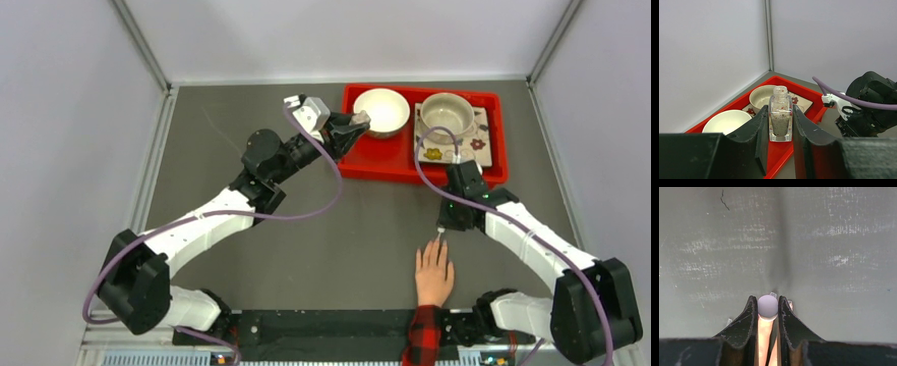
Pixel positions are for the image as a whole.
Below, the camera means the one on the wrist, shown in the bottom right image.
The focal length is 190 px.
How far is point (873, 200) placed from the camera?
15.0 centimetres

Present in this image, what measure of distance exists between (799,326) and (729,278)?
11.7 cm

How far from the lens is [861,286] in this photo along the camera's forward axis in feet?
0.59

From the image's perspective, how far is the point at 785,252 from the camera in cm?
17.3

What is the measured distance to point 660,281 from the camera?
7.76 inches

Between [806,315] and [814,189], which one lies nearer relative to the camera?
[814,189]

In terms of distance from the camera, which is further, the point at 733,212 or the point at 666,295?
the point at 666,295

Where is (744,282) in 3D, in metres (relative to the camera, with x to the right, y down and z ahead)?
(-0.032, 0.005, 0.188)

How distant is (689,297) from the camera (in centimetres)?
20.2

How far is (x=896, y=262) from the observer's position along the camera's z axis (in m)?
0.17

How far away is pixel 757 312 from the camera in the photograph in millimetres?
108

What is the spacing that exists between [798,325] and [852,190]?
11.7 cm

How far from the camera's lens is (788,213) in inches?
6.27

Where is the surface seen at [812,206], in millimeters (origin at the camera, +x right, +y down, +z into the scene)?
(27, -56, 155)

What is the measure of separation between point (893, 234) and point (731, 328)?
0.15 meters

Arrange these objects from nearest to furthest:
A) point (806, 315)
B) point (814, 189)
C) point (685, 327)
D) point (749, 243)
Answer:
1. point (814, 189)
2. point (749, 243)
3. point (806, 315)
4. point (685, 327)
